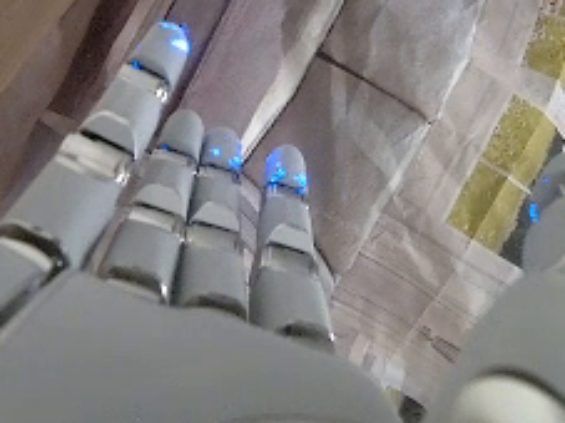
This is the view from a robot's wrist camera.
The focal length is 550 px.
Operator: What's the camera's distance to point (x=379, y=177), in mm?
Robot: around 623 mm
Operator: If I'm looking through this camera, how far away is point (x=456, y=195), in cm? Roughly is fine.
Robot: around 62 cm
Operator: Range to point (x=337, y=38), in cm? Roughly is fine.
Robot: around 61 cm
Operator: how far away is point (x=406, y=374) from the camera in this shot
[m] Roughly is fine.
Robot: around 0.67 m
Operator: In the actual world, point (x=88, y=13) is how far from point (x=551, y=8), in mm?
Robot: around 529 mm
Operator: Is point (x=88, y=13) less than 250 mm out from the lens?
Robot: no
